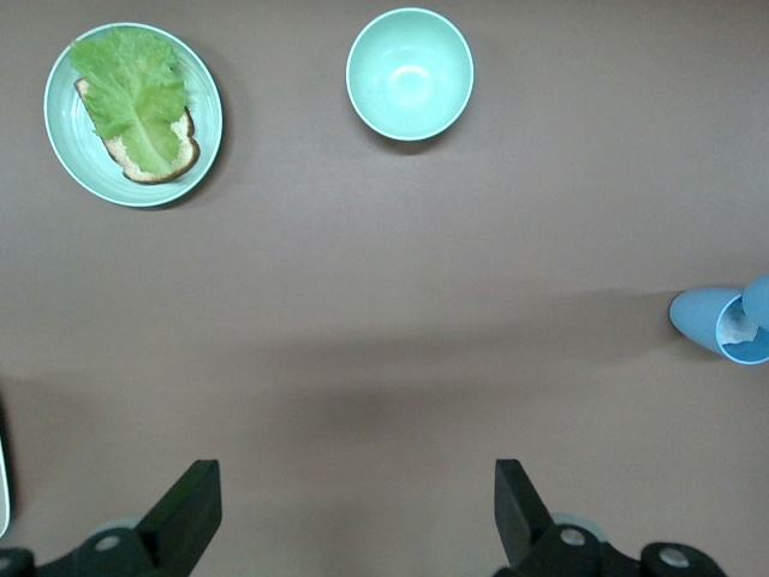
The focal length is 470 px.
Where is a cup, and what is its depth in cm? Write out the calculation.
Location: (709, 315)
Edges: (711, 349), (739, 290)
Size in pixels = √((739 − 711)² + (349 − 290)²) = 65 px
True size ≈ 6.7 cm
Depth = focal length × true size / size in pixels = 470 × 6.7 / 65 = 48.4 cm
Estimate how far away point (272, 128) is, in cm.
54.9
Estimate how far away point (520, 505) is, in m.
0.120
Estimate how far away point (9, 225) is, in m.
0.564
